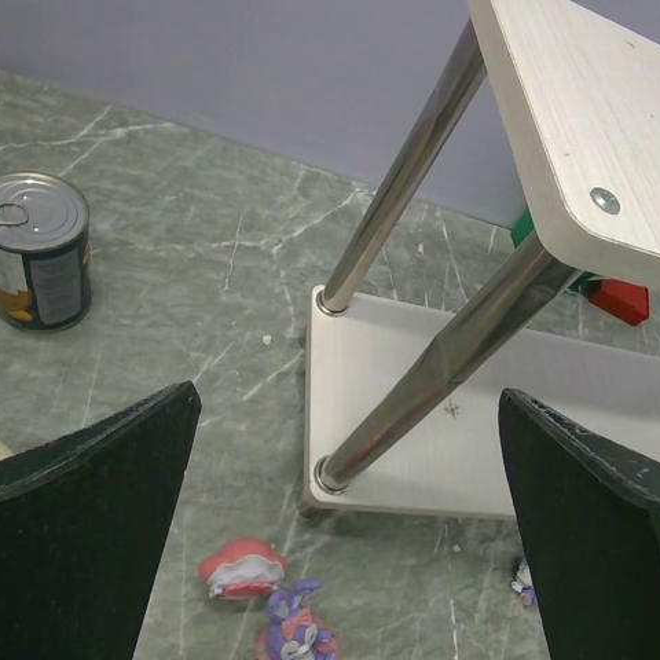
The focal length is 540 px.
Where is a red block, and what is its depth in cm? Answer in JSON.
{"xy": [620, 299], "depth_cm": 74.0}
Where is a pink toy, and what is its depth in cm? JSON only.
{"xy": [245, 569], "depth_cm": 34.8}
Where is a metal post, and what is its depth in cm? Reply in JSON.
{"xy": [461, 76], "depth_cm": 29.6}
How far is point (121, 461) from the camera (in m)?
0.106
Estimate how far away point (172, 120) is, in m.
0.630
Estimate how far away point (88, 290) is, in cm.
44.6
